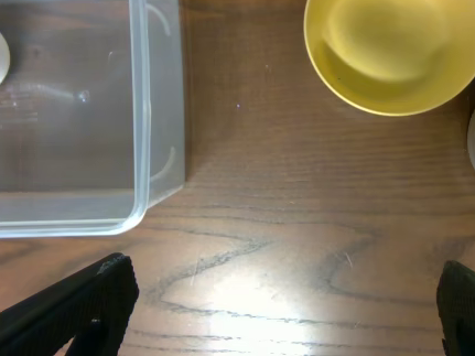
The displacement from the fingertips to the yellow bowl at <400, 14> in the end-effector frame is 8.8 centimetres right, 5.6 centimetres up and 21.6 centimetres forward.
The camera sees the container at <57, 147> at a depth of 29.5 centimetres.
